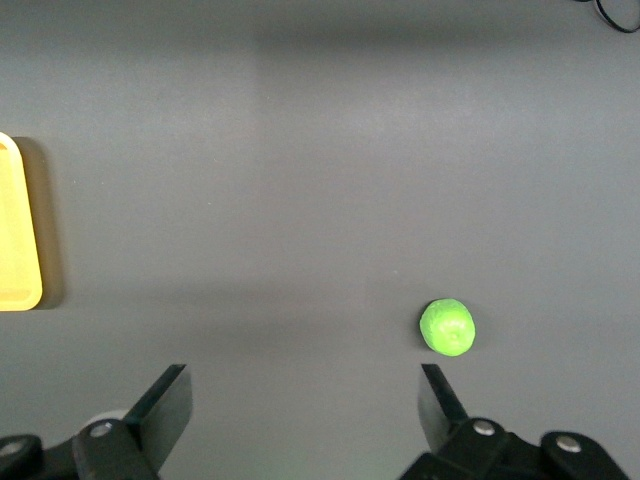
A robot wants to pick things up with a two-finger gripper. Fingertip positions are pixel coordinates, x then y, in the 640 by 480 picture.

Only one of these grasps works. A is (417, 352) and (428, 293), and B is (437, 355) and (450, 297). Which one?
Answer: B

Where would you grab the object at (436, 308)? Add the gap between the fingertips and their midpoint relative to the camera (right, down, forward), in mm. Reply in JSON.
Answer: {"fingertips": [[420, 344], [474, 308]], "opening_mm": 90, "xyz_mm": [176, 121, 546]}

